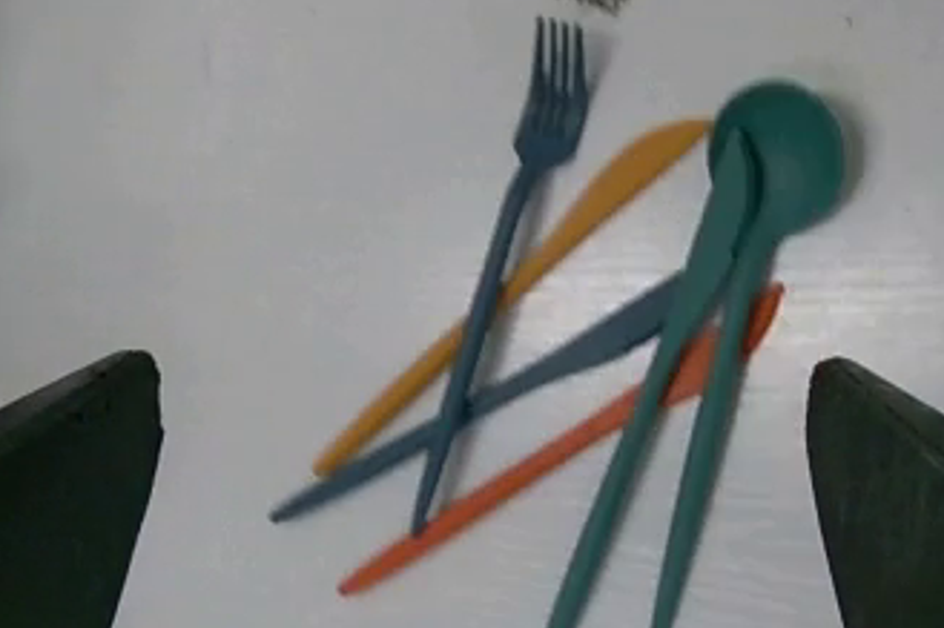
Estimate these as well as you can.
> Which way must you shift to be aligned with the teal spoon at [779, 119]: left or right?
right
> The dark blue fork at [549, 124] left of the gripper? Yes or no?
no
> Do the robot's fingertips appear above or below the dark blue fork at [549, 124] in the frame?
below
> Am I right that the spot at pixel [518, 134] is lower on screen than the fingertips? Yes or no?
no
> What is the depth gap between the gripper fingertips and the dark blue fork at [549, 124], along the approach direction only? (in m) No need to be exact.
0.19m
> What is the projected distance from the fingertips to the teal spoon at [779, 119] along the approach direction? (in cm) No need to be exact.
16cm
